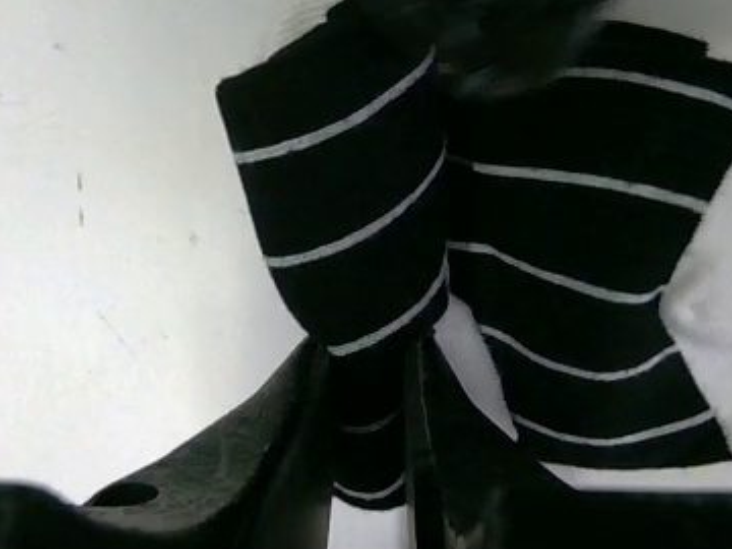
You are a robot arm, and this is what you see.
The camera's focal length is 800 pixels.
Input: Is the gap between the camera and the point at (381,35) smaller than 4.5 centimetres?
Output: no
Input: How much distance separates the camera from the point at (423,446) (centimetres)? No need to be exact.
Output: approximately 9 centimetres
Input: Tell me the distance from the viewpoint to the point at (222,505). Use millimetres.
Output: approximately 72 millimetres
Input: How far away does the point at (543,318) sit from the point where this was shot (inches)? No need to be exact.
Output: approximately 6 inches
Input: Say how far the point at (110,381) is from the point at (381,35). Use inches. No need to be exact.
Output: approximately 5 inches
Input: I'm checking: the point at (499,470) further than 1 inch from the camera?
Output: yes
